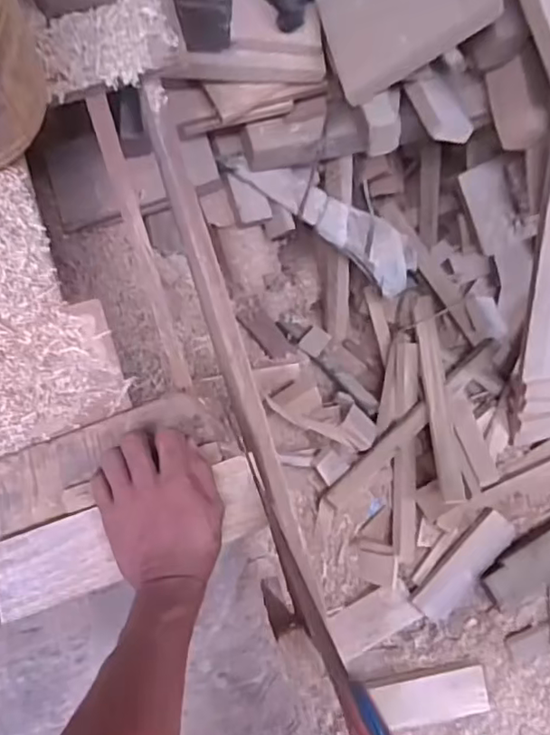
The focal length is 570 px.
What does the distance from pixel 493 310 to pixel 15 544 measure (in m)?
1.121

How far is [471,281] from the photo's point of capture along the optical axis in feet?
4.353

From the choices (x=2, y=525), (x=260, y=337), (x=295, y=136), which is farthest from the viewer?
(x=260, y=337)

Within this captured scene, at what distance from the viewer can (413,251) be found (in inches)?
45.88

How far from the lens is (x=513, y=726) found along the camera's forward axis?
3.911 ft

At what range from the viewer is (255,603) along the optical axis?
53.1 cm

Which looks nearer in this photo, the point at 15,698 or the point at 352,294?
the point at 15,698

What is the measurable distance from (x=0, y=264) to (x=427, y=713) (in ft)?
3.935

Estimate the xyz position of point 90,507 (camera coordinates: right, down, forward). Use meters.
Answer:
(-0.175, 0.133, 0.507)

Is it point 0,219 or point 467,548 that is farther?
point 467,548

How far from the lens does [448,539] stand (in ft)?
3.787

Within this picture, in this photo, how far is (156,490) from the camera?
0.471 metres

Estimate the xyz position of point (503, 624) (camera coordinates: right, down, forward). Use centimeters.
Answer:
(46.8, 53.5, 116.6)

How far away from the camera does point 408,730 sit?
1.157 m

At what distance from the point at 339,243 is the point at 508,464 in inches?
22.73

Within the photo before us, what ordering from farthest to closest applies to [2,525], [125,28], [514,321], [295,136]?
[514,321], [295,136], [125,28], [2,525]

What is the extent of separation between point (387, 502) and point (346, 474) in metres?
0.124

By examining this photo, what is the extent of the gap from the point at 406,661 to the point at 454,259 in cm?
86.4

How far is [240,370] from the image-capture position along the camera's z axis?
617 millimetres

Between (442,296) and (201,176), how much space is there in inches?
22.15

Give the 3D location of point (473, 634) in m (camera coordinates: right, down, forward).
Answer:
(0.411, 0.560, 1.168)

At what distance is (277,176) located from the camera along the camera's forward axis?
0.990m

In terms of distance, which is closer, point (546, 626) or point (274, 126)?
point (274, 126)
